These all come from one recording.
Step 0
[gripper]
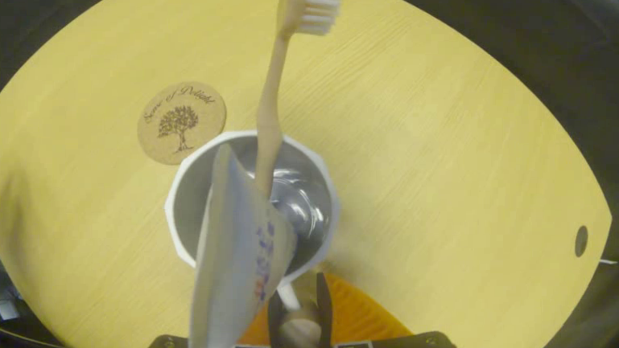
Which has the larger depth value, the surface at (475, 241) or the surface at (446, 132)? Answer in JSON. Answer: {"value": "surface at (446, 132)"}
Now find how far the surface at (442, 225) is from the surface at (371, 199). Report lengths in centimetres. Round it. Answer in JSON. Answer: {"value_cm": 8}
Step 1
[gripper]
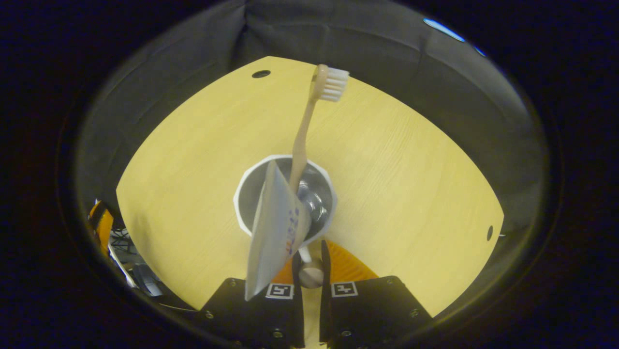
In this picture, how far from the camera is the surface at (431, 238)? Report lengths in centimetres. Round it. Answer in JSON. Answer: {"value_cm": 20}
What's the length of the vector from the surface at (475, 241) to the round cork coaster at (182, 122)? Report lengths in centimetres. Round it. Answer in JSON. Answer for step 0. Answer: {"value_cm": 32}
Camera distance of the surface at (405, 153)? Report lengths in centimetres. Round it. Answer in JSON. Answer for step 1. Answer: {"value_cm": 25}
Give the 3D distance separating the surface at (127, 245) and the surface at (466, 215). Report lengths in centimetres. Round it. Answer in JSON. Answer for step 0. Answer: {"value_cm": 34}
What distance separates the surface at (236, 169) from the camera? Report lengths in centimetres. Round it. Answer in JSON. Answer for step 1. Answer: {"value_cm": 24}
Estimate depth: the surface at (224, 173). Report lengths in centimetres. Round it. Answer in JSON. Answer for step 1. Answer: {"value_cm": 24}
